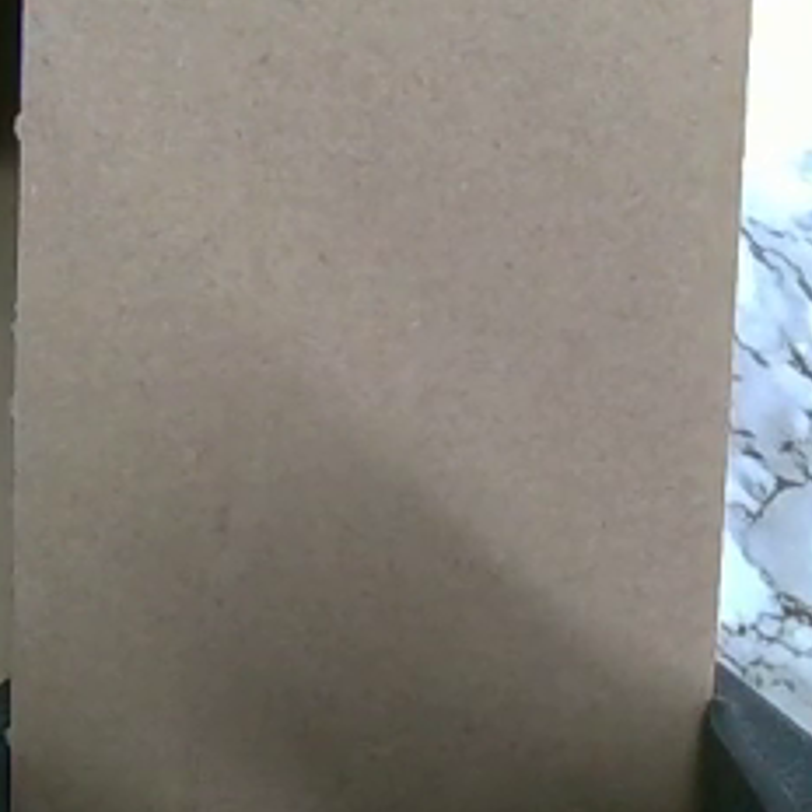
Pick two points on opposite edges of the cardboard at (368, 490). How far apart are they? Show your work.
Actual size ≈ 5.8 cm
Endpoints: (20, 481), (720, 500)
Apparent size = √((720 − 20)² + (500 − 481)²) = 700 px
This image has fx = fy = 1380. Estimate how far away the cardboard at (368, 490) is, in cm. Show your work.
Distance from the camera = focal length × actual size / apparent size = 1380 × 5.8 / 700 = 11.4 cm
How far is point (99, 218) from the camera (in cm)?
10.8
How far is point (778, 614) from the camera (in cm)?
32.2
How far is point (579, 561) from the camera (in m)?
0.115
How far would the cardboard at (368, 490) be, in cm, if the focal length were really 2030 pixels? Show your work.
Distance from the camera = focal length × actual size / apparent size = 2030 × 5.8 / 700 = 16.8 cm
